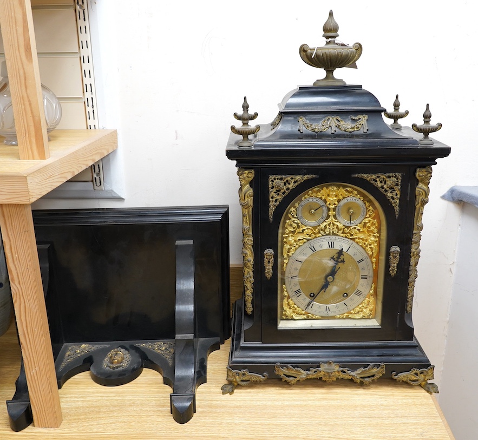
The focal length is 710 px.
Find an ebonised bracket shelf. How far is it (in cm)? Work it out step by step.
Position in the image: (140, 349)
Endpoints: (7, 401), (228, 283)
Span in pixels = sqrt((228 - 7)^2 + (401 - 283)^2) = 251 px
Real span ≈ 51.0 cm
Distance from the camera = focal length * real span / span in pixels = 710 * 51.0 / 251 = 144.3 cm
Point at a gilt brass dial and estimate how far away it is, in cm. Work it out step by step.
Position in the image: (328, 275)
Endpoints: (286, 286), (371, 264)
Span in pixels = sqrt((371 - 286)^2 + (286 - 264)^2) = 88 px
Real span ≈ 16.7 cm
Distance from the camera = focal length * real span / span in pixels = 710 * 16.7 / 88 = 134.7 cm
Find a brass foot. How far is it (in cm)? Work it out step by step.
Position in the image: (418, 378)
Endpoints: (392, 373), (437, 386)
Span in pixels = sqrt((437 - 392)^2 + (386 - 373)^2) = 47 px
Real span ≈ 9.1 cm
Distance from the camera = focal length * real span / span in pixels = 710 * 9.1 / 47 = 137.5 cm
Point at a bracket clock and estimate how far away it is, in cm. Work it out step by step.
Position in the image: (331, 233)
Endpoints: (322, 379), (331, 11)
Span in pixels = sqrt((331 - 322)^2 + (379 - 11)^2) = 368 px
Real span ≈ 69.2 cm
Distance from the camera = focal length * real span / span in pixels = 710 * 69.2 / 368 = 133.5 cm
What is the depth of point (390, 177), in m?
1.300
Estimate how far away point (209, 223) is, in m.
1.456
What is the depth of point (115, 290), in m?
1.495
